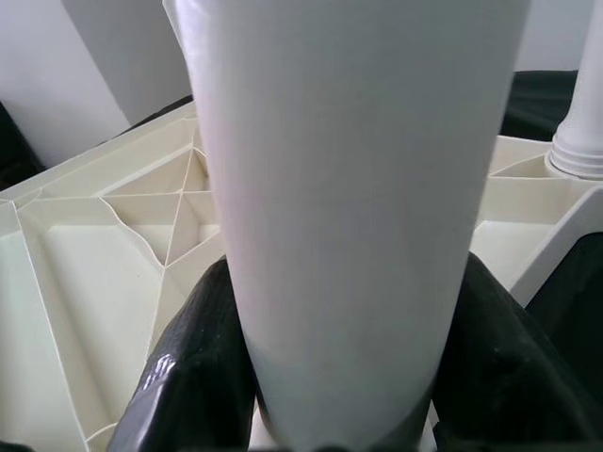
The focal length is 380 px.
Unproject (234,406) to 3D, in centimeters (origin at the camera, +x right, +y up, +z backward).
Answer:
(-1.1, -3.0, -6.1)

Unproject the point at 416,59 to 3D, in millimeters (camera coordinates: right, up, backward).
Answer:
(14, 20, -46)

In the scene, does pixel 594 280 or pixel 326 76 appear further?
pixel 594 280

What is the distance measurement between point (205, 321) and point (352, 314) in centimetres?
2.4

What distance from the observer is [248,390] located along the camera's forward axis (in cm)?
6.5

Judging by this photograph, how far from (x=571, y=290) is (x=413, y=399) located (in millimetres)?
180

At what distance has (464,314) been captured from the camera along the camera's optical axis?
0.06m

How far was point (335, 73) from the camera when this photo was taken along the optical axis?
0.151ft

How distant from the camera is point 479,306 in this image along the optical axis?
61 millimetres

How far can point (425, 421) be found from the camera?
0.07m

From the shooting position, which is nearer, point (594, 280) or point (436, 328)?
point (436, 328)

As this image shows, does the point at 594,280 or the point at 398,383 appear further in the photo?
the point at 594,280

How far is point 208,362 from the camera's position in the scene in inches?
2.20

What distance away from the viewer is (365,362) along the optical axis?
0.181ft

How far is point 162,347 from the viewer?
5.9 cm

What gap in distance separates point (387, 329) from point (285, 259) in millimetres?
18

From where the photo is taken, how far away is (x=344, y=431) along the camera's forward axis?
62 millimetres

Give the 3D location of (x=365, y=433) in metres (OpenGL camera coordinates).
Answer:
(0.010, -0.035, -0.062)
